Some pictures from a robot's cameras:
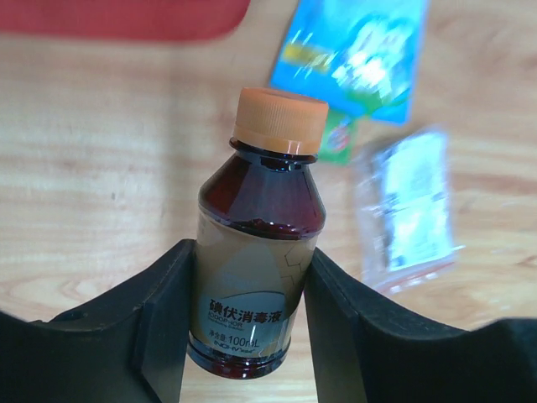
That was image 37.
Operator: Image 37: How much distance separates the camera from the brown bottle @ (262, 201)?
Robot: 105 millimeters.
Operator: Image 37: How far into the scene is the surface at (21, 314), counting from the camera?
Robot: 228 millimeters.
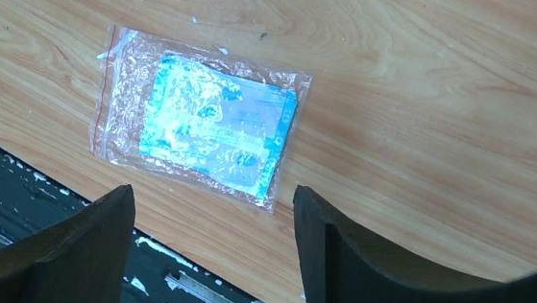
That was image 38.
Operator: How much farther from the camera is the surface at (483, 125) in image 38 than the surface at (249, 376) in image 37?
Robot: 110 millimeters.
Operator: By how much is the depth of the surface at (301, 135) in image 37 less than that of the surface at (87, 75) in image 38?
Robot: 162 millimeters.
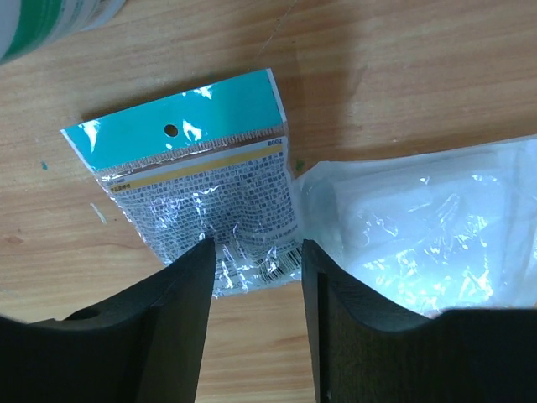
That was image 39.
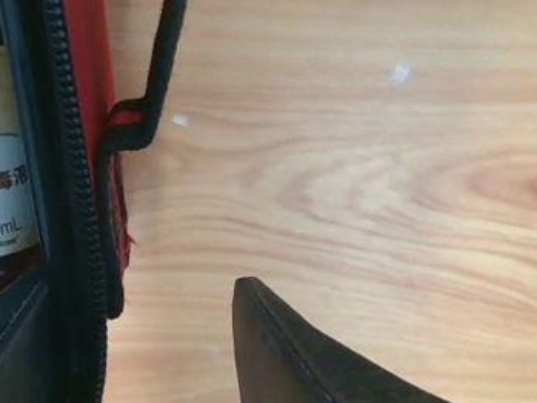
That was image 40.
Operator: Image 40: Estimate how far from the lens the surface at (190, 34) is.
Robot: 186 millimeters.
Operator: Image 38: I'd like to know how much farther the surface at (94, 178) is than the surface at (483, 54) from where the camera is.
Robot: 56 millimeters.
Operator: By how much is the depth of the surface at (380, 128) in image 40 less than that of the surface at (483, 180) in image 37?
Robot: 92 millimeters.
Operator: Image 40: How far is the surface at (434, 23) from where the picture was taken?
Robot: 197 millimeters.
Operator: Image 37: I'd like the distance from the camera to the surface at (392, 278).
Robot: 290 millimeters.
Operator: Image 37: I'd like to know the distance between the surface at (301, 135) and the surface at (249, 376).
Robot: 82 millimeters.
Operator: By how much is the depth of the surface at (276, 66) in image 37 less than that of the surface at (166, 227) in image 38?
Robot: 38 millimeters.
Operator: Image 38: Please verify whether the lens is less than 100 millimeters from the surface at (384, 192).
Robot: No.
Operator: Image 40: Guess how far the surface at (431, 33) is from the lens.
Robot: 197 millimeters.
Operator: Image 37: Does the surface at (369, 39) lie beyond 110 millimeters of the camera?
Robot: Yes.
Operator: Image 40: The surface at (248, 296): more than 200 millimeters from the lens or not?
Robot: No.
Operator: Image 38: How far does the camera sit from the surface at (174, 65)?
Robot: 251 millimeters.
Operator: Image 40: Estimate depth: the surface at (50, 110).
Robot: 115 millimeters.
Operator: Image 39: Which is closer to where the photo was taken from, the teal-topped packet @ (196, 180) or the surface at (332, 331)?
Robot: The surface at (332, 331).
